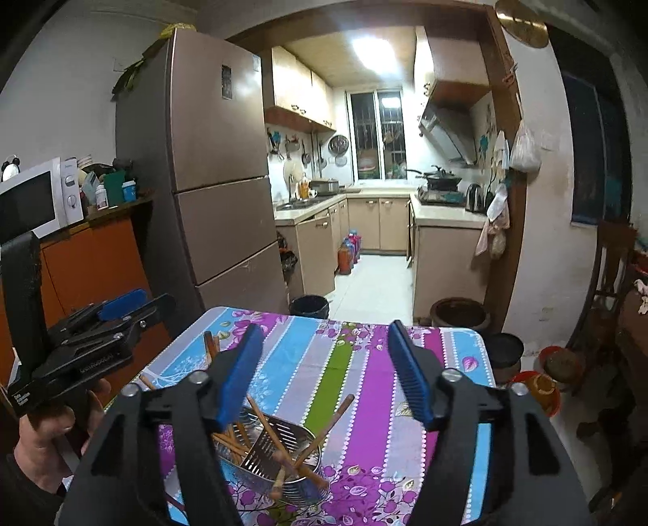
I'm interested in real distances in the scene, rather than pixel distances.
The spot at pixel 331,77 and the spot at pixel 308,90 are 0.68 m apart.
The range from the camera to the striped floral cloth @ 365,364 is 0.48 m.
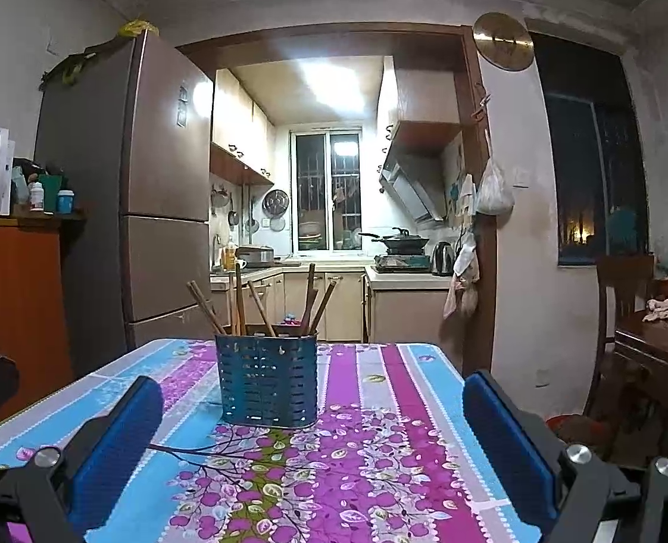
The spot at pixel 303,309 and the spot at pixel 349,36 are 2.45 m apart.
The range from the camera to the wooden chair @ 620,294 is 1.51 m.
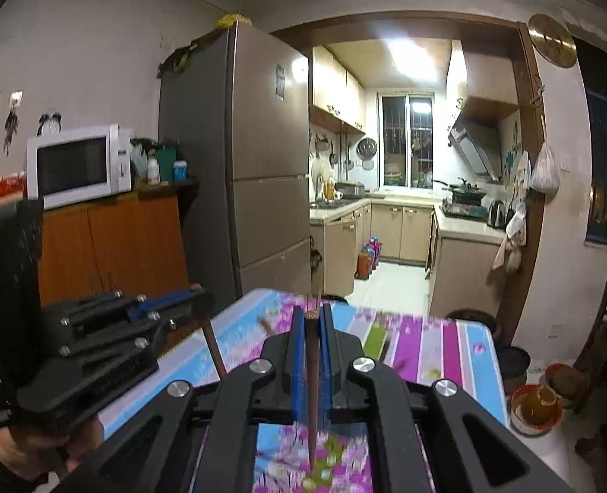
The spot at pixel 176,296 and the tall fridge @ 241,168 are 0.90 m apart.
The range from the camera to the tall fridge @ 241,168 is 0.97 m.
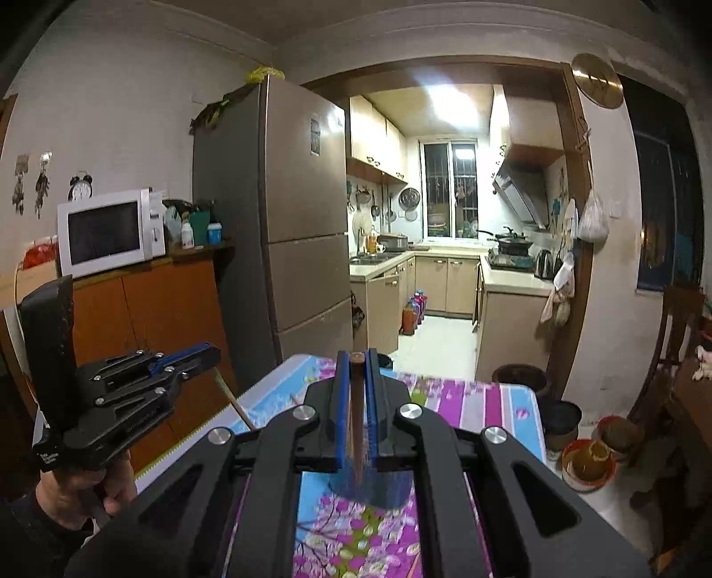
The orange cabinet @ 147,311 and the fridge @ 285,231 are 0.60 m apart.
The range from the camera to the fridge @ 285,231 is 1.01 m.
